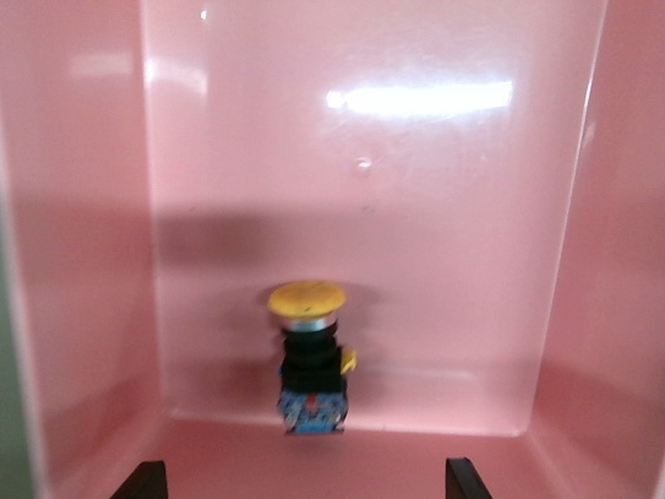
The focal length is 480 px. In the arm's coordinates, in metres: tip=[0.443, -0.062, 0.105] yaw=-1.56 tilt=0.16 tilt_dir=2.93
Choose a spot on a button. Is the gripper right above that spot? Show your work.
Button: at (309, 361)
Where the gripper would land: (321, 368)
Offset right in the image ≈ -0.007 m
Offset up in the image ≈ 0.004 m
Image right, in the arm's axes = (cos(yaw), sin(yaw)) = (cos(-1.56), sin(-1.56)) = (0.011, -1.000)
Image up, in the arm's axes = (-sin(yaw), cos(yaw)) = (1.000, 0.011)
Move = offset right × image right + offset up × image up = -0.007 × (0.011, -1.000) + 0.004 × (1.000, 0.011) = (0.004, 0.007) m
New position = tip + move = (0.443, -0.062) + (0.004, 0.007) = (0.447, -0.055) m
Length of the move = √(0.004² + 0.007²) = 0.008 m
Lined up (within 0.02 m)? 0.008 < 0.02, so yes
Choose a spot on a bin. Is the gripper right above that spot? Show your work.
Bin: at (78, 244)
Where the gripper would land: (321, 368)
Offset right in the image ≈ -0.096 m
Offset up in the image ≈ 0.071 m
Image right, in the arm's axes = (cos(yaw), sin(yaw)) = (cos(-1.56), sin(-1.56)) = (0.011, -1.000)
Image up, in the arm's axes = (-sin(yaw), cos(yaw)) = (1.000, 0.011)
Move = offset right × image right + offset up × image up = -0.096 × (0.011, -1.000) + 0.071 × (1.000, 0.011) = (0.070, 0.097) m
New position = tip + move = (0.443, -0.062) + (0.070, 0.097) = (0.513, 0.035) m
Length of the move = √(0.070² + 0.097²) = 0.120 m
Lined up (within 0.02 m)? 0.120 ≥ 0.02, so no
